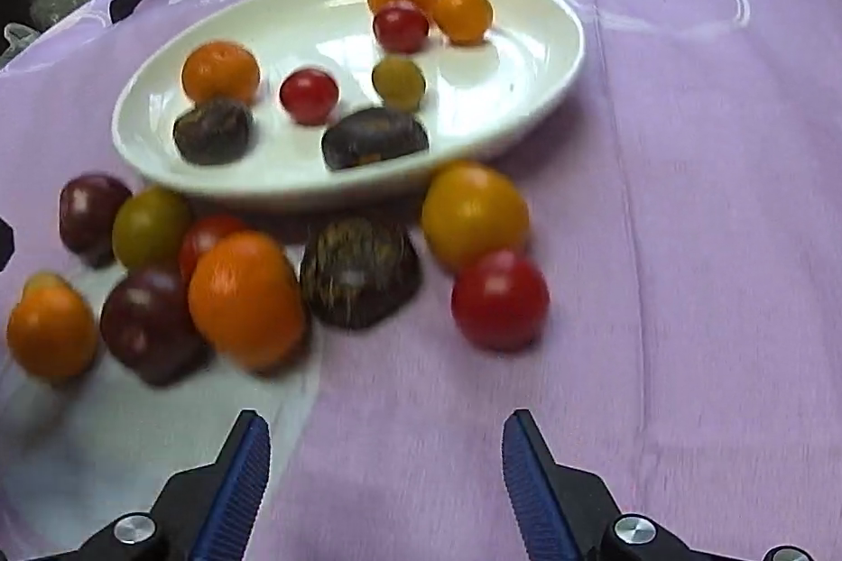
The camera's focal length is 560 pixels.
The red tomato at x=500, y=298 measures 1.2 inches across.
